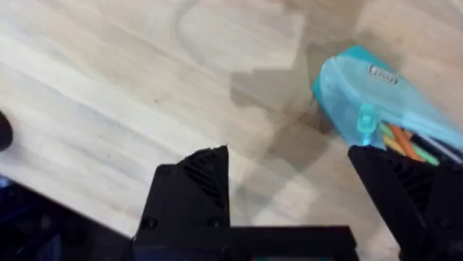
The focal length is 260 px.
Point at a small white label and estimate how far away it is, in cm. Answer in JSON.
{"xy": [377, 72], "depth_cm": 30.2}
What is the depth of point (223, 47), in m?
0.360
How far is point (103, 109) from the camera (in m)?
0.425
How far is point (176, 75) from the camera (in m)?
0.385
